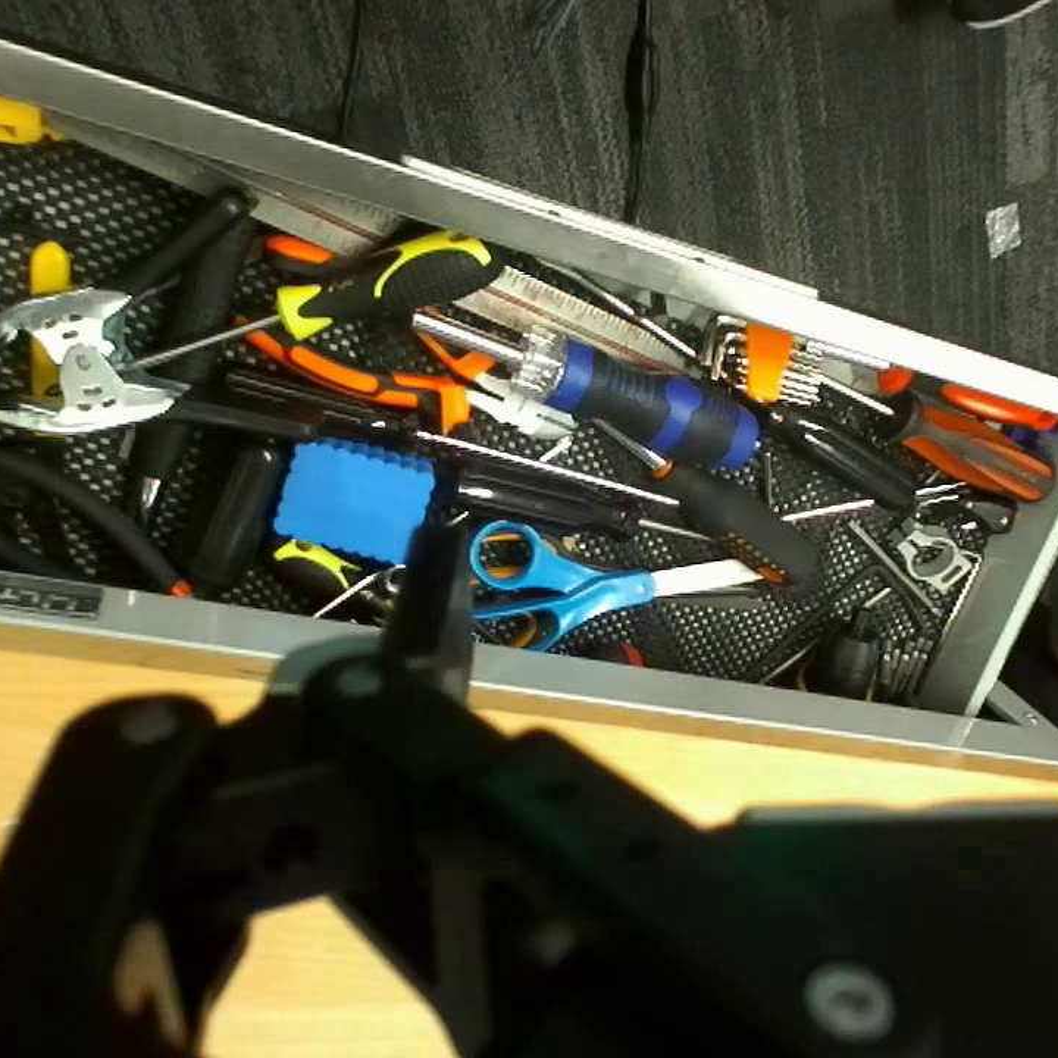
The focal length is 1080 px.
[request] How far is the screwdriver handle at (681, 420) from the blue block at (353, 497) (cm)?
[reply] 14.6 cm
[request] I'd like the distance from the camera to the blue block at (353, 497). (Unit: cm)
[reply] 43.8 cm
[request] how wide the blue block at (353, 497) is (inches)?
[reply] 2.2 in
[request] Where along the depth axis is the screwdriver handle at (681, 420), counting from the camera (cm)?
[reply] 47.8 cm
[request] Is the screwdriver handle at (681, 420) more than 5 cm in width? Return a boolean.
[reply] False
